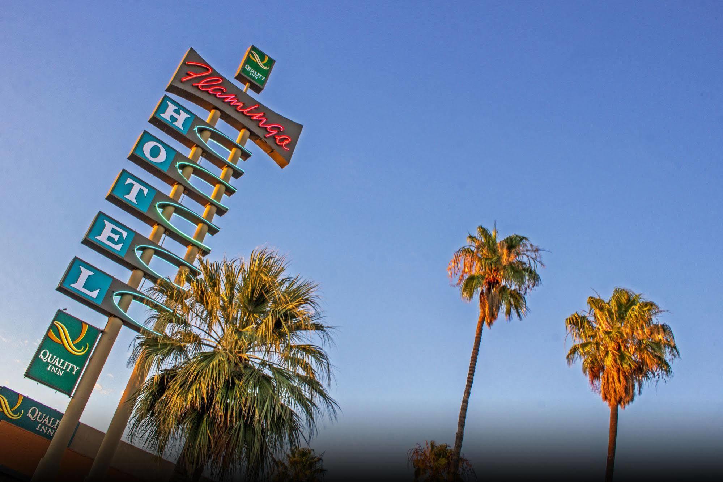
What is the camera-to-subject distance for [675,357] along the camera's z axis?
2152cm

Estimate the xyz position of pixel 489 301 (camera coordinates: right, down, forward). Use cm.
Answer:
(505, 240, 2181)

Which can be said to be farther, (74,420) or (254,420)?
(74,420)

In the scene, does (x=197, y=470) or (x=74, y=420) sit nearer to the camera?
(x=197, y=470)

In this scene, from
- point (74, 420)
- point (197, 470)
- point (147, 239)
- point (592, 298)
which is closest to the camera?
point (197, 470)

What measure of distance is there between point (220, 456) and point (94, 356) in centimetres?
735

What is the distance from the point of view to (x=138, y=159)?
19531 millimetres

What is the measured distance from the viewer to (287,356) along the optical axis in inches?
476

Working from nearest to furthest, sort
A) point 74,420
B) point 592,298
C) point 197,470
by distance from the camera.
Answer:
point 197,470, point 74,420, point 592,298

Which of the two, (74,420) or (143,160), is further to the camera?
(143,160)

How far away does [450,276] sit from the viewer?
23.4 meters

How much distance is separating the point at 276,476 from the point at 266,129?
55.8ft

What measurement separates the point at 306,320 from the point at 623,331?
15.6 m

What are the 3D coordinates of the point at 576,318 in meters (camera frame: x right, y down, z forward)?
(9.50, 3.43, 24.53)

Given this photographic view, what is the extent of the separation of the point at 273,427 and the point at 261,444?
417 millimetres

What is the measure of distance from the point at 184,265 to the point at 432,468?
11.7 metres

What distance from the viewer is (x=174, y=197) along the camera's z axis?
19844 millimetres

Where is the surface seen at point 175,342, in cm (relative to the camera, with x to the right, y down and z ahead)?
(-404, 219, 1203)

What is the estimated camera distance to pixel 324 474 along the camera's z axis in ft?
87.4

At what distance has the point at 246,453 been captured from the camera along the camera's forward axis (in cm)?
1116

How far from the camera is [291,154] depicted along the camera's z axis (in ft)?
80.9

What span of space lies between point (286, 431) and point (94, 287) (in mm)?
8582

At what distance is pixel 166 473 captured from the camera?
2348 centimetres
